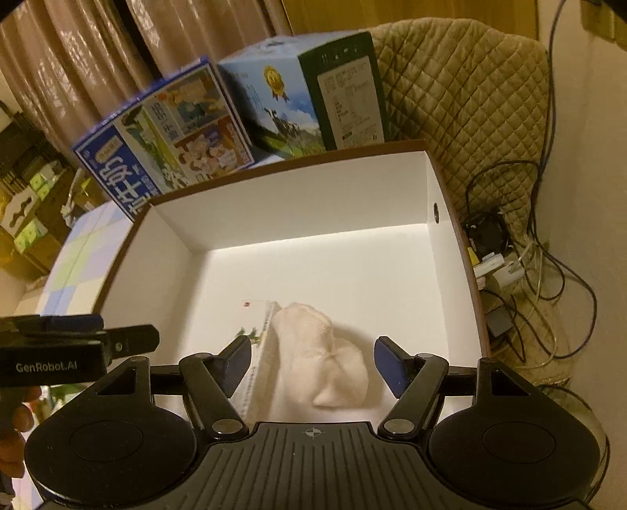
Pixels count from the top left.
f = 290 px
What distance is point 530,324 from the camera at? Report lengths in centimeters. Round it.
Approximately 51 centimeters
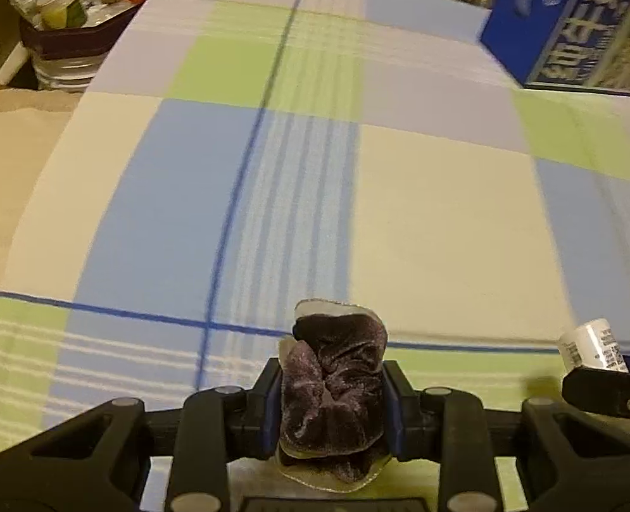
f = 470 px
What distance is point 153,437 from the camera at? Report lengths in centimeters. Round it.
Approximately 10 centimeters
